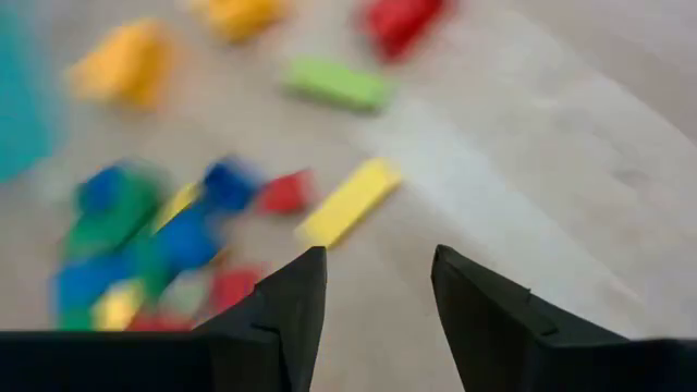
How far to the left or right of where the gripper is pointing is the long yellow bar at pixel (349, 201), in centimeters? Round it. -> 1 to the left
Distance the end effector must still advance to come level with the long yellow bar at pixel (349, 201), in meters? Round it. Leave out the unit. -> 0.13
